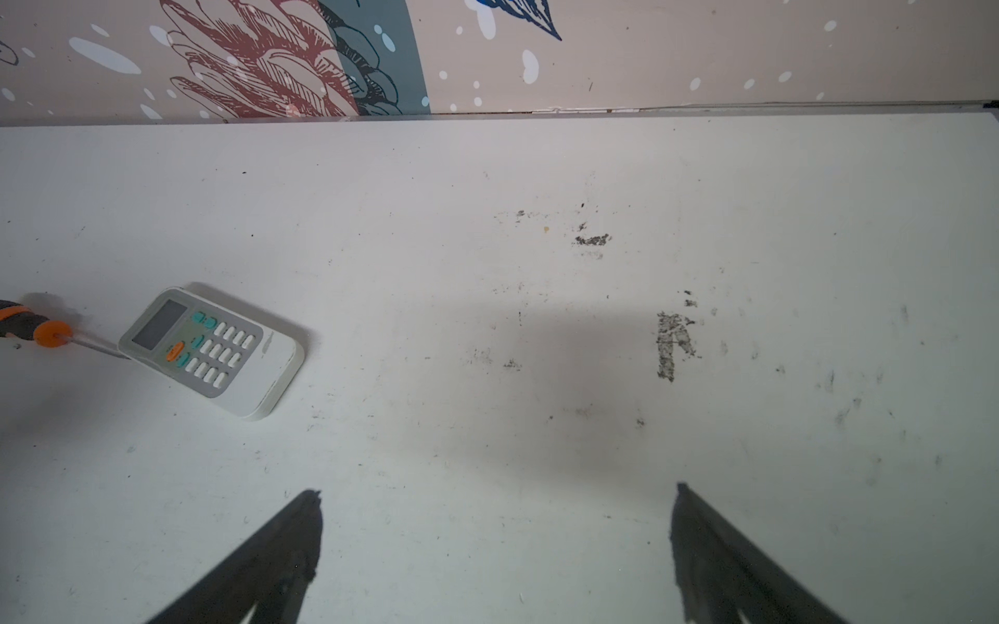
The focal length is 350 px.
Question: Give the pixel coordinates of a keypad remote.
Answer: <211, 351>

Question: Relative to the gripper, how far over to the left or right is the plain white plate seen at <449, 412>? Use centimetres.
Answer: I don't see any plain white plate in this image.

